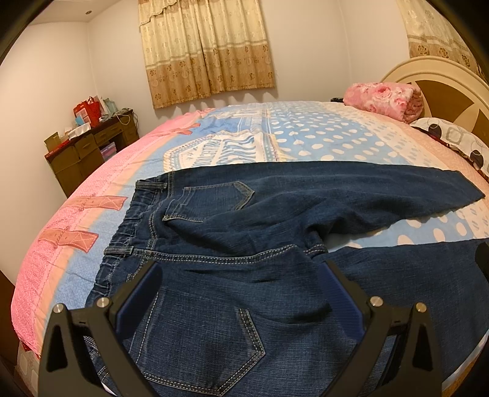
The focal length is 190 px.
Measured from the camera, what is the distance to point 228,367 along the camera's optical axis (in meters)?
0.123

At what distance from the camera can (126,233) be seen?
0.266 metres

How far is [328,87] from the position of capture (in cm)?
168.0

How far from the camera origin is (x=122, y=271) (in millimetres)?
204

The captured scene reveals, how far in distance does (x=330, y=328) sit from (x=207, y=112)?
1.244 m

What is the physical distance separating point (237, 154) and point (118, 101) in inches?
98.05

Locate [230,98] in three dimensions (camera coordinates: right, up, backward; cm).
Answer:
(-9.6, 128.8, -191.0)

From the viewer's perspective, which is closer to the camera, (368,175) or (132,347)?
(132,347)

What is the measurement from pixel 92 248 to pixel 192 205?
0.207 metres

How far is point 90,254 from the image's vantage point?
246 millimetres

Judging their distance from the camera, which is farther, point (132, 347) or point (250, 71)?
point (250, 71)

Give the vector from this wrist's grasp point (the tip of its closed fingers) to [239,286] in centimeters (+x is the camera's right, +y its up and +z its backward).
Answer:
(0.1, -4.5, -4.9)

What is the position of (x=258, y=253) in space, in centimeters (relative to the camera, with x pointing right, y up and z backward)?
(2.2, -4.9, -20.3)

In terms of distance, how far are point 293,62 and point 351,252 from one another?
2247mm

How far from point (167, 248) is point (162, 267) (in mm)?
30

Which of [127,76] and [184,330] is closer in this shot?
[184,330]

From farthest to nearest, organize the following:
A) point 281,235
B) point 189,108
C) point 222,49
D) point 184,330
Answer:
point 189,108 → point 222,49 → point 281,235 → point 184,330

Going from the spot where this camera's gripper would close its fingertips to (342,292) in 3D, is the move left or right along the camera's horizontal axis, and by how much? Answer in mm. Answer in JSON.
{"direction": "right", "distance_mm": 49}

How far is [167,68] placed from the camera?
1594 millimetres

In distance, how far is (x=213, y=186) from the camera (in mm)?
346

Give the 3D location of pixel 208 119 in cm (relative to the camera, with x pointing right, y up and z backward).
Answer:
(-15.3, 45.6, -86.2)

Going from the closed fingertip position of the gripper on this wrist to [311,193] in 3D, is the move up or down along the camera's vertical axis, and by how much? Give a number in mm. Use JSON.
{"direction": "up", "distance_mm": 56}

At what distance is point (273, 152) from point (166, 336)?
16.67 inches

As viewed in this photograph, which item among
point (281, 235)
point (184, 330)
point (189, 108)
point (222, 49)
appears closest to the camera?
point (184, 330)

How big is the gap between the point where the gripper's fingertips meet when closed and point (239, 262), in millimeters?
77

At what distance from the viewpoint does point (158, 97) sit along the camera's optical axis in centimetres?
182.0

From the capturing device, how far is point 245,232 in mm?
226
